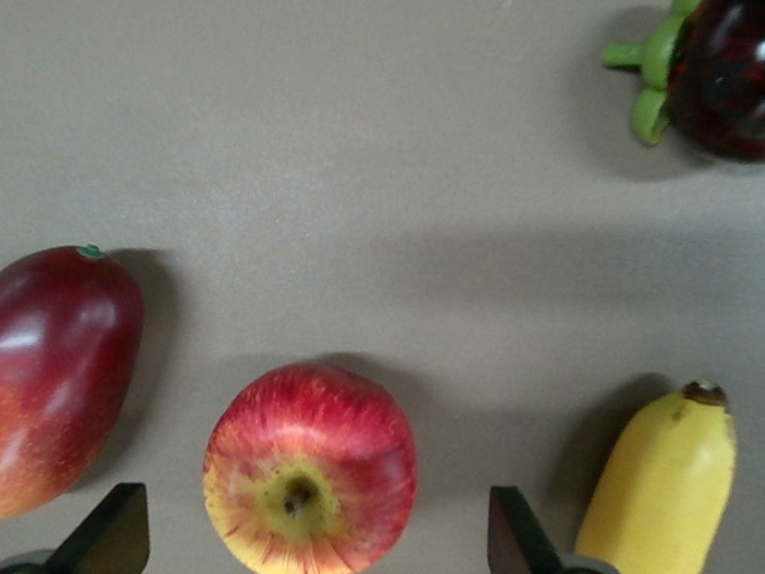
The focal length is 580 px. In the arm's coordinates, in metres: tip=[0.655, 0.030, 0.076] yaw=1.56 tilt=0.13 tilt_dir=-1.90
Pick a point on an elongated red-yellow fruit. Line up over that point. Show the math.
Elongated red-yellow fruit: pixel (30, 380)
Where the gripper would land: (327, 495)
Offset right in the image ≈ -0.104 m
Offset up in the image ≈ 0.035 m
Image right, in the arm's axes = (cos(yaw), sin(yaw)) = (cos(1.56), sin(1.56)) = (0.011, 1.000)
Image up, in the arm's axes = (-sin(yaw), cos(yaw)) = (-1.000, 0.011)
Move = offset right · image right + offset up · image up = -0.104 · (0.011, 1.000) + 0.035 · (-1.000, 0.011) = (-0.036, -0.104) m
Goal = tip + move = (0.655, 0.030) + (-0.036, -0.104) = (0.619, -0.074) m
Distance to move = √((-0.036)² + (-0.104)²) = 0.110 m
Lined up already (within 0.02 m)? 0.110 ≥ 0.02, so no
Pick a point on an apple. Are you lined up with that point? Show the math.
Apple: pixel (310, 474)
Where the gripper would land: (327, 495)
Offset right in the image ≈ -0.006 m
Offset up in the image ≈ 0.006 m
Image right, in the arm's axes = (cos(yaw), sin(yaw)) = (cos(1.56), sin(1.56)) = (0.011, 1.000)
Image up, in the arm's axes = (-sin(yaw), cos(yaw)) = (-1.000, 0.011)
Move = offset right · image right + offset up · image up = -0.006 · (0.011, 1.000) + 0.006 · (-1.000, 0.011) = (-0.006, -0.006) m
Goal = tip + move = (0.655, 0.030) + (-0.006, -0.006) = (0.649, 0.024) m
Distance to move = √((-0.006)² + (-0.006)²) = 0.008 m
Lined up (within 0.02 m)? 0.008 < 0.02, so yes
